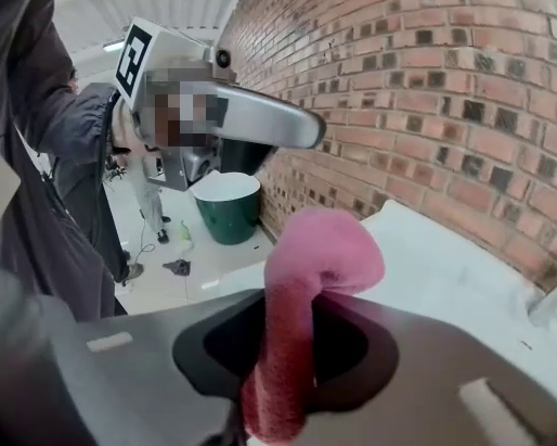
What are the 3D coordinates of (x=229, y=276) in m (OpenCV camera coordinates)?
(-0.083, 0.089, 0.265)

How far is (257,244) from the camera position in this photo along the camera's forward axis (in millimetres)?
1560

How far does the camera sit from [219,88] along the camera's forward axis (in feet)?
0.262

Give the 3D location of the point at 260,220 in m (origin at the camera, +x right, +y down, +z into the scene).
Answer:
(-0.190, -0.022, 1.725)

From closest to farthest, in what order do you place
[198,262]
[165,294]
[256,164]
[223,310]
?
[223,310]
[256,164]
[165,294]
[198,262]

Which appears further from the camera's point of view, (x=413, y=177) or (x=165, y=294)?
(x=165, y=294)

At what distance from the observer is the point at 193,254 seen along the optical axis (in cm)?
144.0

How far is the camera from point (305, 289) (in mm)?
97

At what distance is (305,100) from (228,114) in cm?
75.0

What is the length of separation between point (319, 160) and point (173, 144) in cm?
66.9

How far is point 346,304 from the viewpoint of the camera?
8.2 centimetres

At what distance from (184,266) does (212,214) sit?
1.760 ft

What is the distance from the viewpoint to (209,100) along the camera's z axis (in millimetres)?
84

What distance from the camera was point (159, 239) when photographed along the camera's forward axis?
1.552 metres

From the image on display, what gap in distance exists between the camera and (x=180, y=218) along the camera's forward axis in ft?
6.212

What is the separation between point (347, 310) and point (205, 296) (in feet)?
4.248

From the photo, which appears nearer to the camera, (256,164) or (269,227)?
(256,164)
